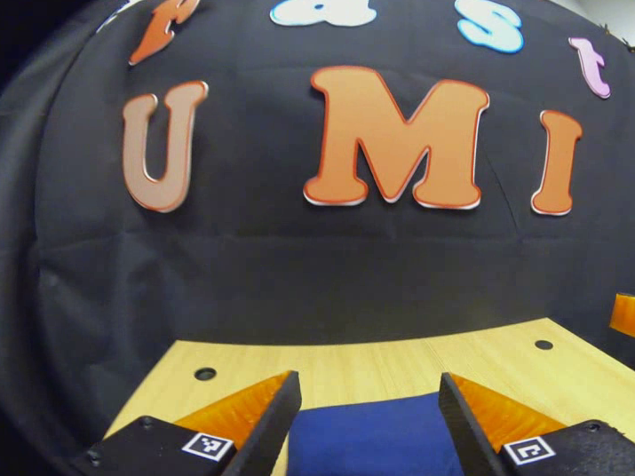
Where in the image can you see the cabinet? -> This photo doesn't show any cabinet.
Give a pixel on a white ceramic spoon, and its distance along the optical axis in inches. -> I can't answer that: there isn't a white ceramic spoon in the photo.
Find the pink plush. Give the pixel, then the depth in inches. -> I don't see a pink plush.
